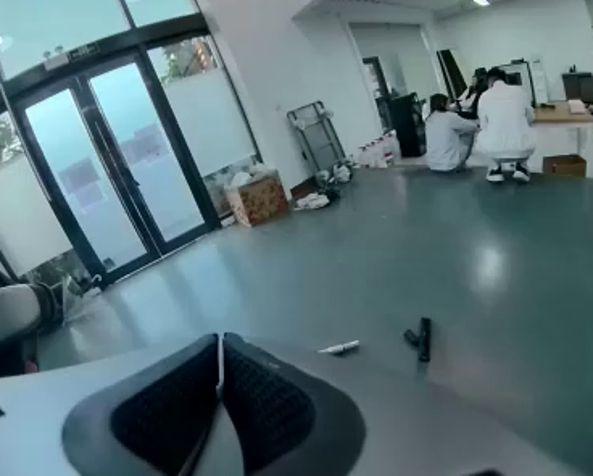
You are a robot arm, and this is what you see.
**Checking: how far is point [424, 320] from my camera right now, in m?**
1.14 m

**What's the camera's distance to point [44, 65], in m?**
1.27 m

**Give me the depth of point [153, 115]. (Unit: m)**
2.23 m

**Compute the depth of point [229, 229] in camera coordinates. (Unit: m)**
2.91 m

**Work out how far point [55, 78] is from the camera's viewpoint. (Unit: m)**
1.41 m

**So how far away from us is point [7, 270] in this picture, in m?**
1.45 m

